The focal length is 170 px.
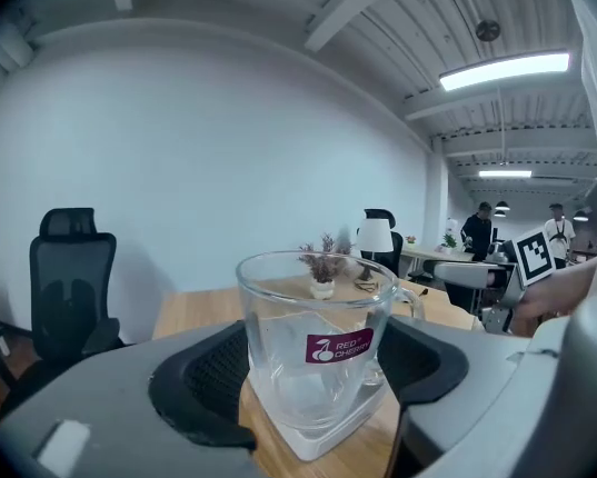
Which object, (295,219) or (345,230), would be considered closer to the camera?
(295,219)

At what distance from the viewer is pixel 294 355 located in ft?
0.26

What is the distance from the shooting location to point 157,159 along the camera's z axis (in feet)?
2.69

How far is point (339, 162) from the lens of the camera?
58.24 inches

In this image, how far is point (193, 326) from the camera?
0.43 metres

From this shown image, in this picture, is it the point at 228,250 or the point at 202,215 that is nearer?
the point at 202,215

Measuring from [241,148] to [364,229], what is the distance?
98.0 centimetres

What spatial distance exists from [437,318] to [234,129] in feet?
5.05

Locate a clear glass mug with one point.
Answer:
(315,349)

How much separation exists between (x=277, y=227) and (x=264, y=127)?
0.78 m

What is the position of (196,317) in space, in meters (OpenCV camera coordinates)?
(-0.336, 0.260, 0.482)

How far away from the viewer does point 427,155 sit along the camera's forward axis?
241.1 cm

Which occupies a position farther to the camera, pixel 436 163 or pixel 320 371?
pixel 436 163

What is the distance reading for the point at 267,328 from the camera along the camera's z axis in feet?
0.27

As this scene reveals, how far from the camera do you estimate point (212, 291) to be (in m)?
0.67

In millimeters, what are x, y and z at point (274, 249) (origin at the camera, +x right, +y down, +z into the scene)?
(-195, 86, 1330)

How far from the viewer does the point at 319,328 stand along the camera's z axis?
0.239 ft

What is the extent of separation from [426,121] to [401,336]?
3463 mm
